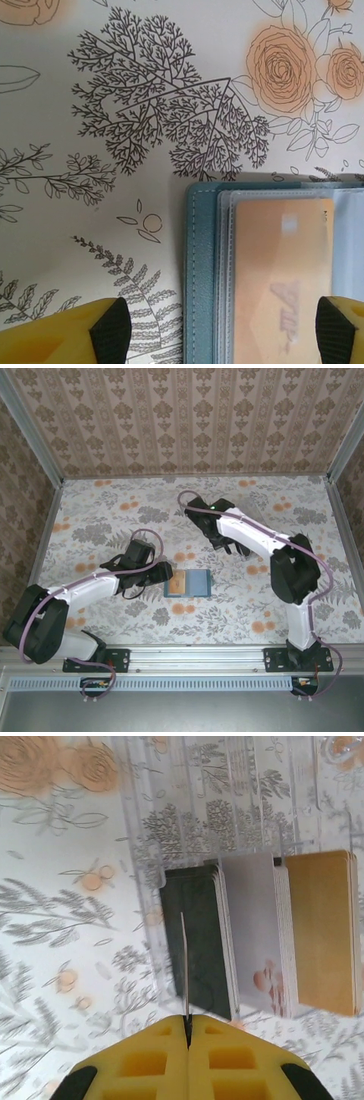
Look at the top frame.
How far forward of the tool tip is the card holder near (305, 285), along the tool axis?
44 millimeters

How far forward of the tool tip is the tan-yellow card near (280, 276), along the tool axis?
41 millimeters

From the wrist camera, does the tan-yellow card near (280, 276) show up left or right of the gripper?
right

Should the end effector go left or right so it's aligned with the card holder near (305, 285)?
right

